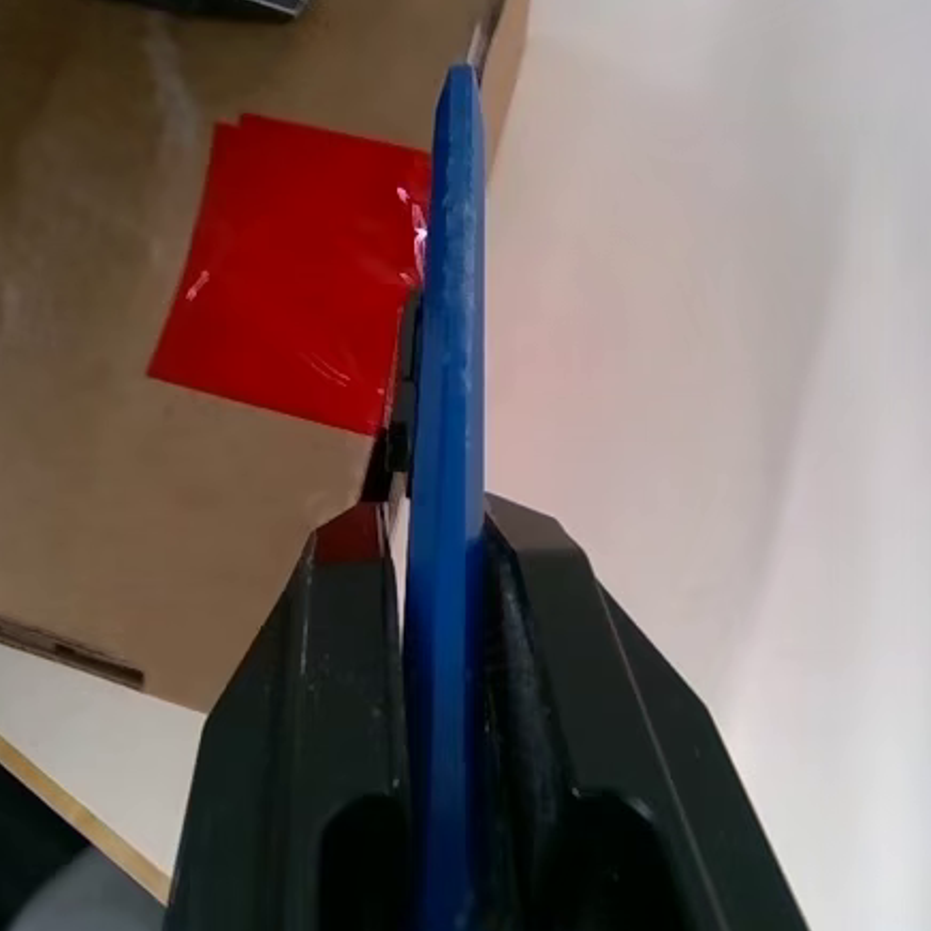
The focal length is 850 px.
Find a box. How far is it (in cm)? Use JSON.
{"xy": [86, 498], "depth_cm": 12.4}
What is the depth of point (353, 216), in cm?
12.3
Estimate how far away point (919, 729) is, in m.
0.167
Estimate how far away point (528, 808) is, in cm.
6.0
